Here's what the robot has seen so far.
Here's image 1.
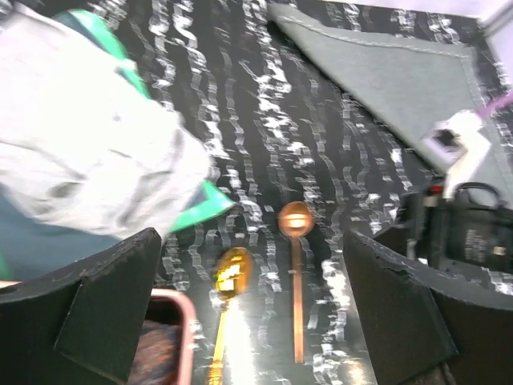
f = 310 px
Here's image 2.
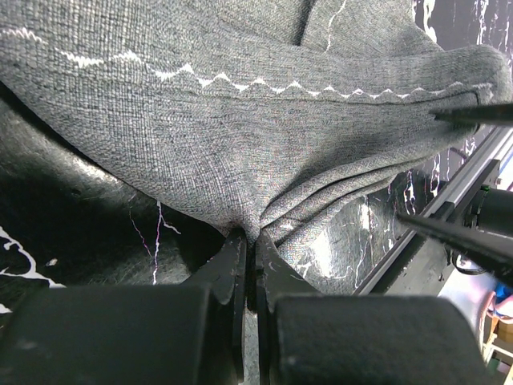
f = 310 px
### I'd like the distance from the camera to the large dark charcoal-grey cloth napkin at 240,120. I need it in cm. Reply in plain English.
Maybe 13.5 cm.

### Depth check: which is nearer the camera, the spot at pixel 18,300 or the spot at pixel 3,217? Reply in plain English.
The spot at pixel 18,300 is nearer.

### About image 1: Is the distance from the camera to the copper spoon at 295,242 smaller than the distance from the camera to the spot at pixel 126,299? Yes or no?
No

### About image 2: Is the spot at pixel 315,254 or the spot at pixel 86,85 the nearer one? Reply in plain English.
The spot at pixel 86,85 is closer.

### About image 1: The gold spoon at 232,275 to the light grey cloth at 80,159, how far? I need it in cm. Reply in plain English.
Roughly 22.3 cm.

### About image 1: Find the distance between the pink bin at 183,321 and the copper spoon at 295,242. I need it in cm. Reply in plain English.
19.8 cm or so.

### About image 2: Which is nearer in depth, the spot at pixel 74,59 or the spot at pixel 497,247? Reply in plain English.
The spot at pixel 74,59 sits closer.

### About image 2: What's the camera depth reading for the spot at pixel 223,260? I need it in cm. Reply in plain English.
That's 10.1 cm.

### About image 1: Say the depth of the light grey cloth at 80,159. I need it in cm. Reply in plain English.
Estimated at 35.5 cm.

